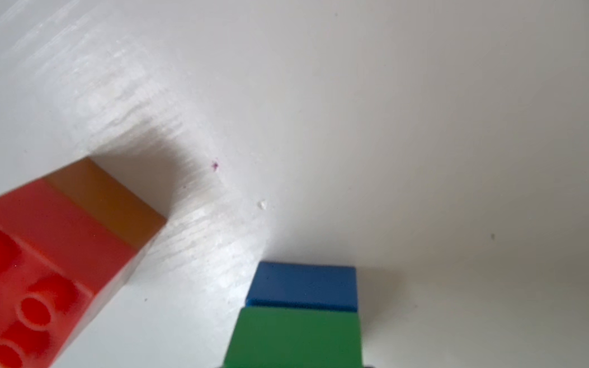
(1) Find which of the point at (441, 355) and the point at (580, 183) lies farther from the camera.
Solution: point at (441, 355)
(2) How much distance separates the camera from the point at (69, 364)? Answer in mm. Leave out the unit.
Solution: 135
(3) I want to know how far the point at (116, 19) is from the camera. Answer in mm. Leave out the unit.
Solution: 96
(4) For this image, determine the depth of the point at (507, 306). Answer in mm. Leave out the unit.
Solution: 116
